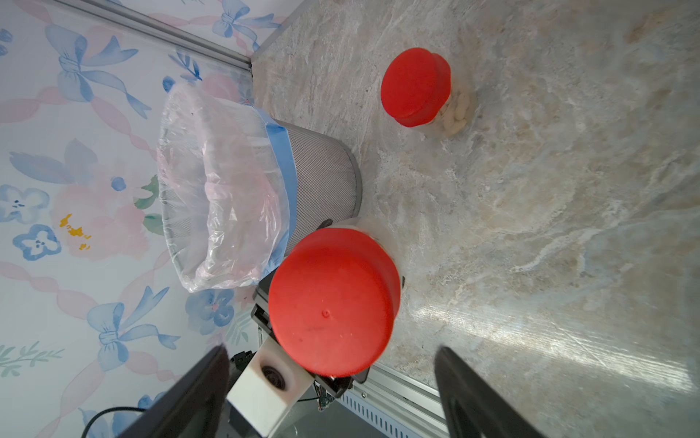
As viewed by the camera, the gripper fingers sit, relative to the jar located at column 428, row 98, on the left.
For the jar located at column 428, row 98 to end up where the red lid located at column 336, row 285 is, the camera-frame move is 0.095 m left, 0.142 m down and 0.137 m back.
